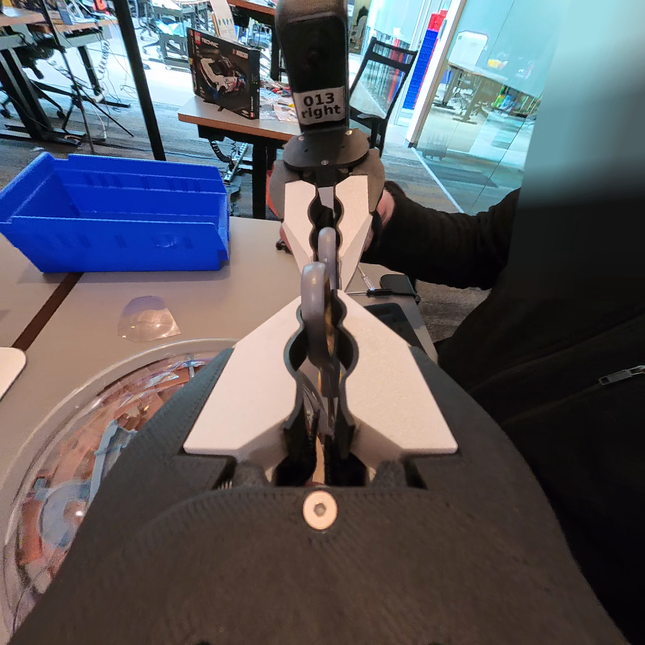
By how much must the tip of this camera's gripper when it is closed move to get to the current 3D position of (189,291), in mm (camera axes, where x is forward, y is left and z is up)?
(302, 222, 37)

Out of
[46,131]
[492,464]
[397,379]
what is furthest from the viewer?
[46,131]

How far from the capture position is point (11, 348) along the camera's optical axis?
33.8 cm

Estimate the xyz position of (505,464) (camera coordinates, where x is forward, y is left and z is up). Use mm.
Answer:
(60, -41, -31)

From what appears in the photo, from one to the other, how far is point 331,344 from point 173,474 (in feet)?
0.27

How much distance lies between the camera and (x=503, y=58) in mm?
2395

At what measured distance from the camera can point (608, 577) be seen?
221mm

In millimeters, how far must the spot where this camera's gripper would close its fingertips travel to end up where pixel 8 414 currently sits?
389

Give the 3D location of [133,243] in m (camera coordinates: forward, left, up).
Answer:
(0.414, 0.289, 0.122)

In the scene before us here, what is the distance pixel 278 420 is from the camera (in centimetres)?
7.0

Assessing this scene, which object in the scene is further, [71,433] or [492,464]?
[71,433]

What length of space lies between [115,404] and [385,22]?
6933 mm

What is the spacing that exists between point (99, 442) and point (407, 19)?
6.05 m

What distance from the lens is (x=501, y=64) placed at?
94.90 inches

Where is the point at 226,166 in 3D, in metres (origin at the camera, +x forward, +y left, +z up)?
(2.461, 0.875, 1.419)

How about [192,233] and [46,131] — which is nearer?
[192,233]

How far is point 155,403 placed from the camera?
15.3 cm

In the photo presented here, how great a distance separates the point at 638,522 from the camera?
196mm

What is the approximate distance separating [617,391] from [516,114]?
12.453 ft

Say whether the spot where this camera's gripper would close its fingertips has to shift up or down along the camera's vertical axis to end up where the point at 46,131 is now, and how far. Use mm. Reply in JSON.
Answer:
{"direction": "up", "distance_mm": 1558}

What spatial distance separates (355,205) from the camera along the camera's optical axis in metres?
0.20

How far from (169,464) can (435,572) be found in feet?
0.18

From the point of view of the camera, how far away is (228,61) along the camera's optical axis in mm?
1293

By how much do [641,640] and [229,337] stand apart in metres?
0.50

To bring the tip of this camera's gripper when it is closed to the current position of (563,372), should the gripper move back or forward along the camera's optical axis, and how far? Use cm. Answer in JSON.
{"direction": "forward", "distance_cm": 9.8}

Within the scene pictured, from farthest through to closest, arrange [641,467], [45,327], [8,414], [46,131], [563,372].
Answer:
[46,131] → [45,327] → [8,414] → [563,372] → [641,467]

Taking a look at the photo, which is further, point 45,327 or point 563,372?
point 45,327
